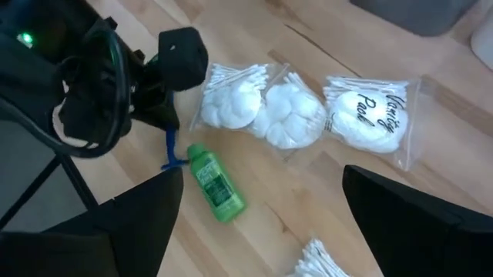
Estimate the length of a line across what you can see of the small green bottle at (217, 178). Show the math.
Physical size ≈ 3.3 cm
Edges: (201, 188), (227, 173)
Apparent size = √((227 - 201)² + (188 - 173)²) = 30 px
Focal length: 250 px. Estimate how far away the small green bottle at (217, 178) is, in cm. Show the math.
Distance = focal length × physical size / apparent size = 250 × 3.3 / 30 = 27.5 cm
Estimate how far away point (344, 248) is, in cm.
25.4
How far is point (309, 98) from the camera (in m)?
0.272
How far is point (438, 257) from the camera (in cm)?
6.6
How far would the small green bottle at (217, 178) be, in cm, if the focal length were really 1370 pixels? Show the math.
Distance = focal length × physical size / apparent size = 1370 × 3.3 / 30 = 150.7 cm
